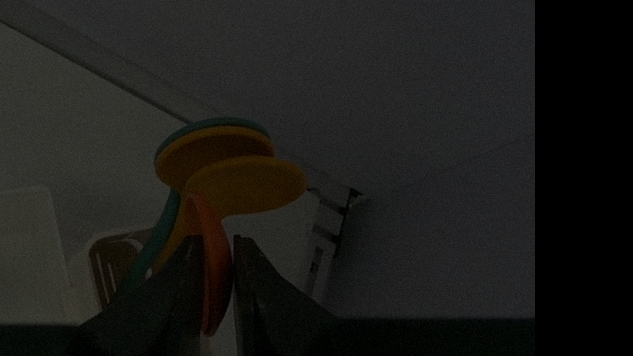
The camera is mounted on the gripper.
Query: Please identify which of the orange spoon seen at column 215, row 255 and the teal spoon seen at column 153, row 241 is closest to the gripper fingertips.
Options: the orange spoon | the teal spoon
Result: the orange spoon
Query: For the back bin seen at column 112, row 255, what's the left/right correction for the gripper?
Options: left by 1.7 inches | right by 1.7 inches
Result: left by 1.7 inches
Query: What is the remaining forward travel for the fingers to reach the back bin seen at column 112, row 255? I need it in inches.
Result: 1.0 inches
